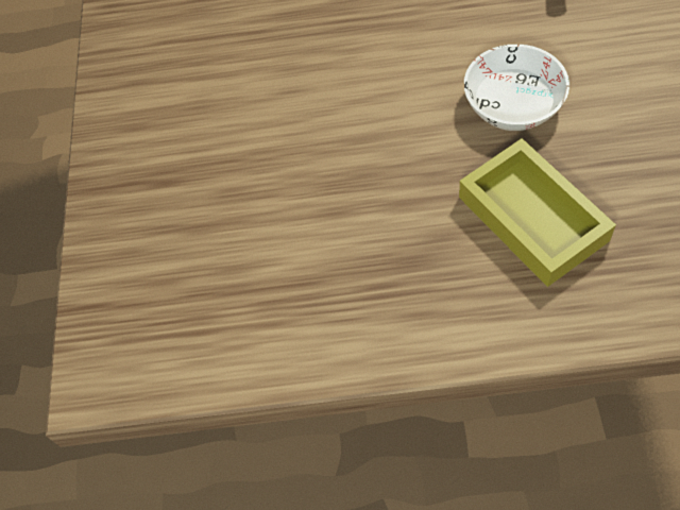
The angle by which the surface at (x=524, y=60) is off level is 63 deg.
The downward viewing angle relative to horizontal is 60 deg.
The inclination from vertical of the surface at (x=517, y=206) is 90 deg.
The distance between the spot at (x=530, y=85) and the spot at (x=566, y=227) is 13 cm.
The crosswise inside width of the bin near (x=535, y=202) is 4 cm.
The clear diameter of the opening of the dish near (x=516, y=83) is 7 cm.
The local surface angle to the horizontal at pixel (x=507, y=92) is 0 deg.
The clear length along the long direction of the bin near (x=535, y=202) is 8 cm.
